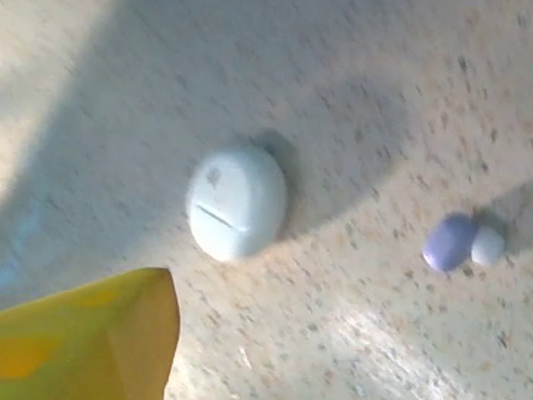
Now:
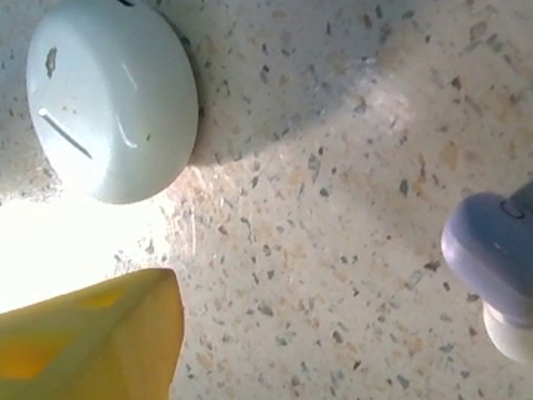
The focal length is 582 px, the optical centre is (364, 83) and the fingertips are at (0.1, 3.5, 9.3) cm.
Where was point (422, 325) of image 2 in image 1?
[403, 310]
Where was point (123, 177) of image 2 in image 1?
[246, 239]
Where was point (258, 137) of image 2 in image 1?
[318, 218]
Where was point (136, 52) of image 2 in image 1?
[263, 171]
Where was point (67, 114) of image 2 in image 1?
[218, 204]
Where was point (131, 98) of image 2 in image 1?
[257, 196]
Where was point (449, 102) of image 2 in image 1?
[416, 187]
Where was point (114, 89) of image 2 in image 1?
[250, 188]
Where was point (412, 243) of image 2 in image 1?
[399, 263]
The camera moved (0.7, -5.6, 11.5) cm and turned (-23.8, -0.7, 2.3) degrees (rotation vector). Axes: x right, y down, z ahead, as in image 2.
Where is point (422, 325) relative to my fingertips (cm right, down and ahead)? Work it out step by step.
Match in image 1: (403, 310)
Lens distortion: small
Corrected for the turn = (403, 310) rotated by (23.8, 0.7, -2.3) degrees = (411, 56)
Parallax in y = 56 - 325 = -269 px
Pixels from centre = 56 - 83 = -27 px
Depth = (focal length × move down - pixels from centre × move ahead) / parallax = (582 × (-5.6) - (-27) × 11.5) / (-269) = (-3259.2 - (-310.5)) / (-269) = -2948.7 / (-269) = 11.0 cm
Right of the camera = (x - centre x) × depth / focal length = (422 - 364) × 11.0 / 582 = 1.1 cm
Down from the camera = (y - centre y) × depth / focal length = (325 - 83) × 11.0 / 582 = 4.6 cm
From the fingertips = (right, down, depth) - fingertips = (1.1, 4.6, 11.0) - (0.1, 3.5, 9.3) = (1.0, 1.1, 1.7) cm
Between the fingers? maybe
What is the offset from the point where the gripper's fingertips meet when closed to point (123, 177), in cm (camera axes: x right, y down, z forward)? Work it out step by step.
Match in image 1: (246, 239)
Lens distortion: small
Corrected for the turn = (246, 239) rotated by (23.8, 0.7, -2.3) degrees = (258, -3)
Parallax in y = -3 - 177 = -180 px
Pixels from centre = -3 - 83 = -86 px
Depth = (focal length × move down - pixels from centre × move ahead) / parallax = (582 × (-5.6) - (-86) × 11.5) / (-180) = (-3259.2 - (-989)) / (-180) = -2270.2 / (-180) = 12.6 cm
Right of the camera = (x - centre x) × depth / focal length = (123 - 364) × 12.6 / 582 = -5.2 cm
Down from the camera = (y - centre y) × depth / focal length = (177 - 83) × 12.6 / 582 = 2.0 cm
From the fingertips = (right, down, depth) - fingertips = (-5.2, 2.0, 12.6) - (0.1, 3.5, 9.3) = (-5.3, -1.5, 3.3) cm
Between the fingers? no
